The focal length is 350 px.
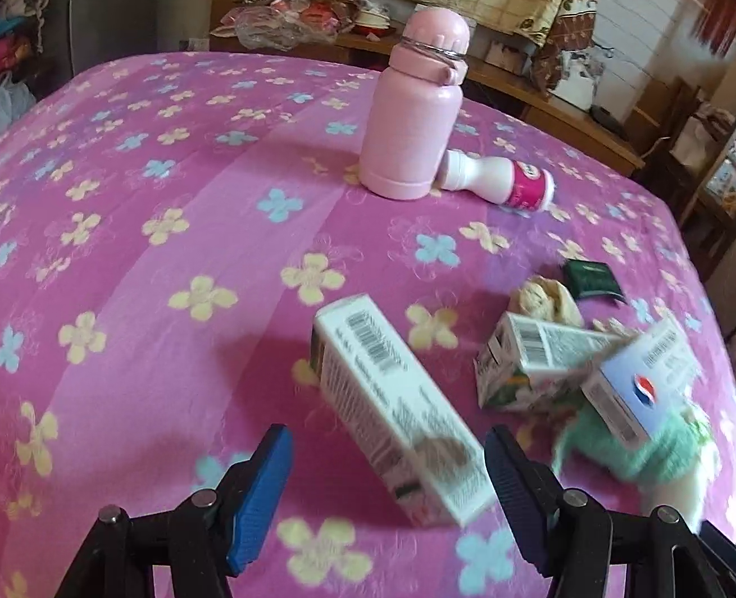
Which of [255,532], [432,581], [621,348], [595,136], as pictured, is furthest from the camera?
[595,136]

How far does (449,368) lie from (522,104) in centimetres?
132.4

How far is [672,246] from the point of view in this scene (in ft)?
1.39

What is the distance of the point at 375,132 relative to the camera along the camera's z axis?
0.25 m

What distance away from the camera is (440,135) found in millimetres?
249

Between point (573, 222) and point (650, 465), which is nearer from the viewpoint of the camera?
point (650, 465)

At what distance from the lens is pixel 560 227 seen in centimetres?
33.1

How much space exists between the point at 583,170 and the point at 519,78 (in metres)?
1.04

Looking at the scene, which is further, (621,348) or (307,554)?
(621,348)

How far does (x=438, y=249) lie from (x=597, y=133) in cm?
127.4

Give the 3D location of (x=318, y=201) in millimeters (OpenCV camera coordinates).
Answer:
(-40, -80, 271)

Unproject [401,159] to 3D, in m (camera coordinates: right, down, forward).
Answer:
(0.026, -0.112, 0.259)

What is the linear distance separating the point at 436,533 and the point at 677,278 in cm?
50.2

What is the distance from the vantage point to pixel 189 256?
21.6cm

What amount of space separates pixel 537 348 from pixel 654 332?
0.289 ft

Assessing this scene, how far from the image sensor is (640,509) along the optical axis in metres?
0.15

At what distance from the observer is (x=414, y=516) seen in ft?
0.44

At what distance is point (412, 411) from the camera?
0.12 meters

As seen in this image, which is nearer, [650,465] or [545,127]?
[650,465]

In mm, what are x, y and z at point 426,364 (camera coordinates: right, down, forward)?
(34, 38, 196)

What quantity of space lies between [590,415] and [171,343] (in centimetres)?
23.1

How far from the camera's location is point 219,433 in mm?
151

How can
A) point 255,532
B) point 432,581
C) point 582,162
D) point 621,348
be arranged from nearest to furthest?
1. point 255,532
2. point 432,581
3. point 621,348
4. point 582,162
